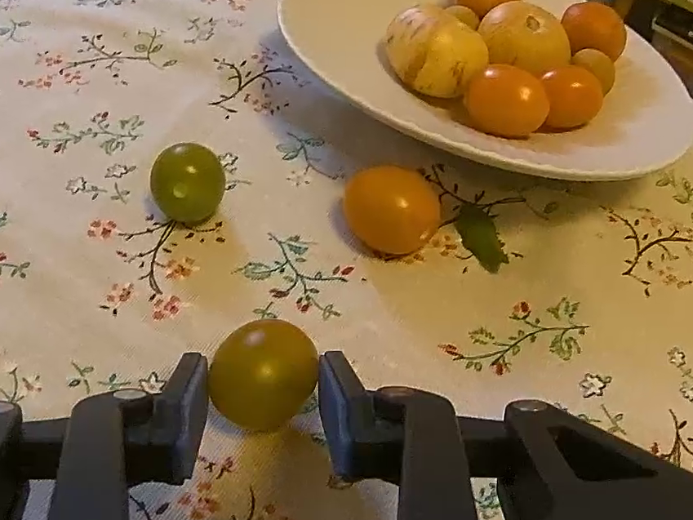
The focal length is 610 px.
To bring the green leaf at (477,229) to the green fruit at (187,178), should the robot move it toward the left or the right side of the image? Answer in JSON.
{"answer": "left"}
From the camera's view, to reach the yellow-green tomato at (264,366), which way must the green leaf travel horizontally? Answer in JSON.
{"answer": "left"}
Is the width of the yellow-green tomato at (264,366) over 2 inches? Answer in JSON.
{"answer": false}
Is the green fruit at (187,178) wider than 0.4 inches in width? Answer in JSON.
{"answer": true}
